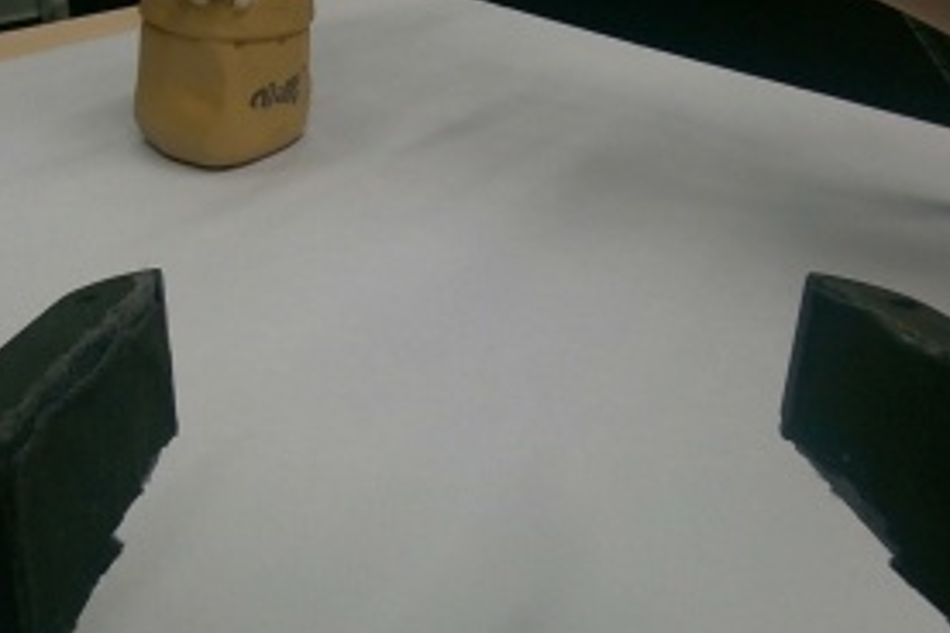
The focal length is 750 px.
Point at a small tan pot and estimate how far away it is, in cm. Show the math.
Pixel: (222, 87)
Edge pixels: (139, 65), (308, 65)
Size in pixels = 308 - 139 = 169 px
Physical size: about 7.5 cm
Depth = focal length * physical size / size in pixels = 750 * 7.5 / 169 = 33.3 cm
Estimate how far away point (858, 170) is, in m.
0.443
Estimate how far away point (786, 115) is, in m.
0.507
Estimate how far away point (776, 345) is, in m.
0.286
